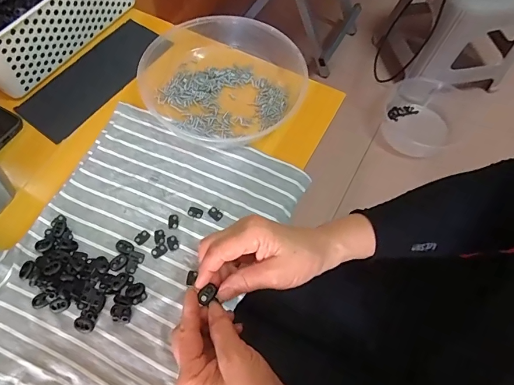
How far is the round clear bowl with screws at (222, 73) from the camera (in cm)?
53.6
